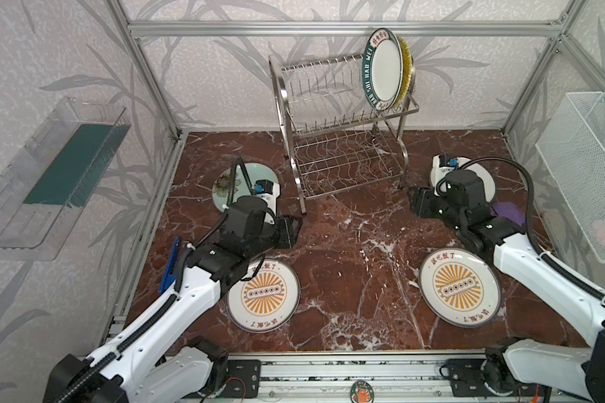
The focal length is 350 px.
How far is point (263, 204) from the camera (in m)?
0.640
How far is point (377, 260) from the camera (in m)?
0.932
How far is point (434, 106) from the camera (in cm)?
123.1
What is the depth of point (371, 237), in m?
0.974
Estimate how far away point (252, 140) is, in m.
1.223
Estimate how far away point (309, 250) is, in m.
0.951
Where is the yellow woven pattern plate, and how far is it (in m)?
(409, 76), 0.808 m
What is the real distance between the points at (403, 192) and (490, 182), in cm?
26.6
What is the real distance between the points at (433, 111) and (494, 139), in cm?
23.4
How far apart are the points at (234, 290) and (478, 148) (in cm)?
89.3
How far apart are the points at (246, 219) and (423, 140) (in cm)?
80.3
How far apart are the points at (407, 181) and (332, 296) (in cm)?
42.6
